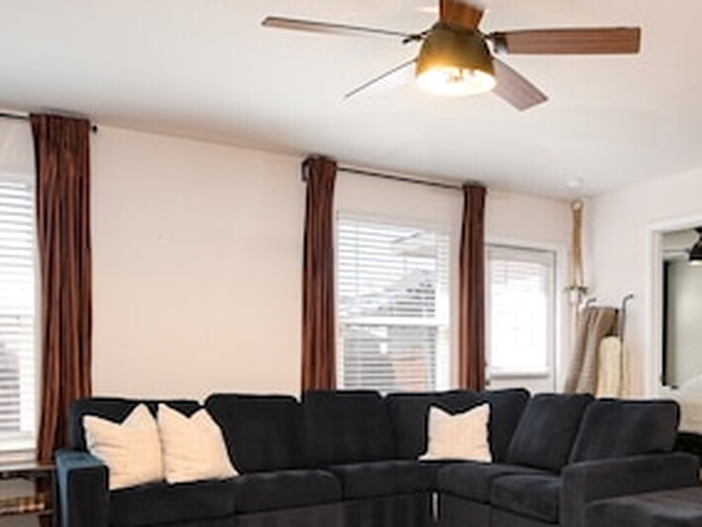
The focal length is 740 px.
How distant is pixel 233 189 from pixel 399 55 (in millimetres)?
2054

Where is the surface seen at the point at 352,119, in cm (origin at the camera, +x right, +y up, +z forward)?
(5, 87, 484)

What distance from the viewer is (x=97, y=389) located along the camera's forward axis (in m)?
5.02

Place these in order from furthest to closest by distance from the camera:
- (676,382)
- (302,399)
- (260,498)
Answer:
(676,382)
(302,399)
(260,498)

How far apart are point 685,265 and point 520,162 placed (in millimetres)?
4116

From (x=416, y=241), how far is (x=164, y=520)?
299 cm

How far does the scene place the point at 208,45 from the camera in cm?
388

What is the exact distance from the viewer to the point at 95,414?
460cm

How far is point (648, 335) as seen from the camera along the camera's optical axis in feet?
19.1

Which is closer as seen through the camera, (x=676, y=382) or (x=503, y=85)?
(x=503, y=85)

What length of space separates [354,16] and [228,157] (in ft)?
7.50

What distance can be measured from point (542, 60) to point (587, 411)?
205 centimetres

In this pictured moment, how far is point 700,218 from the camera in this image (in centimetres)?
537

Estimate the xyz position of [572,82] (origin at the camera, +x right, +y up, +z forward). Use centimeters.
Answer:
(120, 97, 394)

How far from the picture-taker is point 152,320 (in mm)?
5182

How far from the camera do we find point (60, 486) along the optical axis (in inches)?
163

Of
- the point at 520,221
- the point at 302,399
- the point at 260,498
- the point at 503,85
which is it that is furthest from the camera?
the point at 520,221

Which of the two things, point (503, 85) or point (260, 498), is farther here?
point (260, 498)

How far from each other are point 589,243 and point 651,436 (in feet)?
10.3

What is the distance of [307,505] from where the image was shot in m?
4.38

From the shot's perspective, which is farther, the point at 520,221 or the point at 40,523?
the point at 520,221

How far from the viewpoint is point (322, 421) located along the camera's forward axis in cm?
506

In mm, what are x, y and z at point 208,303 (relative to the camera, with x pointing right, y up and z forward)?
(-916, -294, 5340)
